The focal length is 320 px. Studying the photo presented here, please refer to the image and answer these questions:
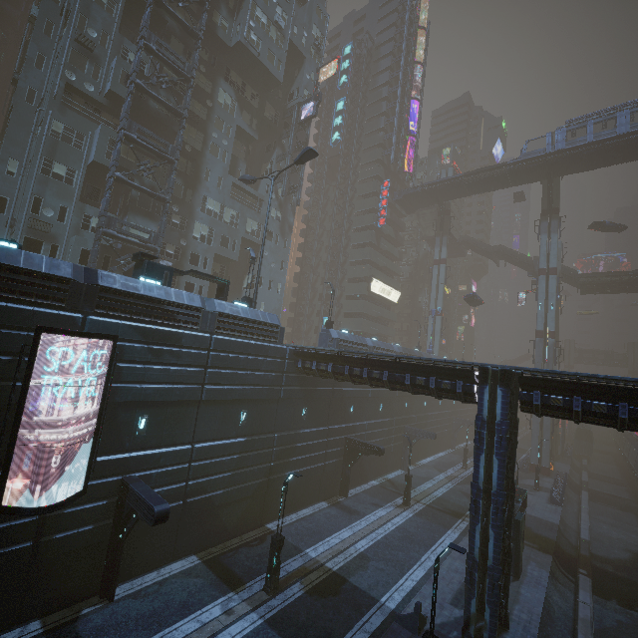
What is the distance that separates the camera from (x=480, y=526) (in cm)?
1416

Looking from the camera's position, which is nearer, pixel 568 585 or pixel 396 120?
pixel 568 585

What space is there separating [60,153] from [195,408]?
22308 mm

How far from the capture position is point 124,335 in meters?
14.5

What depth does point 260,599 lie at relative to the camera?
14828mm

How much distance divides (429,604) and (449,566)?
4171 mm

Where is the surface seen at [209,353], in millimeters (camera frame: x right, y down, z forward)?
(-6122, 1929, 17891)

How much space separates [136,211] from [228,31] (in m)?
22.5

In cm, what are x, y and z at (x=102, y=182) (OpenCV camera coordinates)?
(-1849, -1160, 2720)

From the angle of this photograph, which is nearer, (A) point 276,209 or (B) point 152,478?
(B) point 152,478

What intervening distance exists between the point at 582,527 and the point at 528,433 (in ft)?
189

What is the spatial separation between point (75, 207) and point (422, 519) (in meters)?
36.2

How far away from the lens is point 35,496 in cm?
1223

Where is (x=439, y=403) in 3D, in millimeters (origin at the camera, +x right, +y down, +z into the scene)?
(17557, 12312, 46625)

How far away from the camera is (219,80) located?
111ft

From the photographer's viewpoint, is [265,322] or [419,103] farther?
[419,103]

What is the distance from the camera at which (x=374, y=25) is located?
61.3 metres

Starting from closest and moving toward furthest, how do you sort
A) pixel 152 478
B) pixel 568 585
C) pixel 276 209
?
pixel 152 478 < pixel 568 585 < pixel 276 209

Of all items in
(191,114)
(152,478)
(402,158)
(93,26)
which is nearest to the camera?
(152,478)

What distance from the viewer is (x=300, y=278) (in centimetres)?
5869

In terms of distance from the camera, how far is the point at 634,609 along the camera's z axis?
757 inches

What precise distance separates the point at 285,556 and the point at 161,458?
9.21 metres

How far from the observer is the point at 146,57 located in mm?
28281
